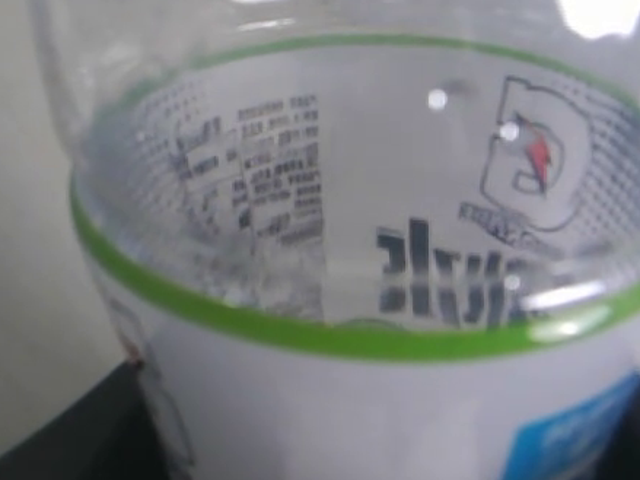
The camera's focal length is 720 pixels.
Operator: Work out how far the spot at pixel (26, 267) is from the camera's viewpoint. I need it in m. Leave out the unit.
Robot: 0.212
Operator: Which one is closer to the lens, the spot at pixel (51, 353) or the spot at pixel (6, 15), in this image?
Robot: spot at pixel (51, 353)
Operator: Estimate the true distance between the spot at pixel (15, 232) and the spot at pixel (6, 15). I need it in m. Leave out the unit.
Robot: 0.109
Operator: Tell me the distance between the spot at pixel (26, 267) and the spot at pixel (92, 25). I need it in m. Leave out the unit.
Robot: 0.122
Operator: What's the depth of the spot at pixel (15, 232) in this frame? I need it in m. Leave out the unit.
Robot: 0.218
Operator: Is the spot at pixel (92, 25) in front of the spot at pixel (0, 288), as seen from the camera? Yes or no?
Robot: no
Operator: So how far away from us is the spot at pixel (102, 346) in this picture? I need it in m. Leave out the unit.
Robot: 0.207
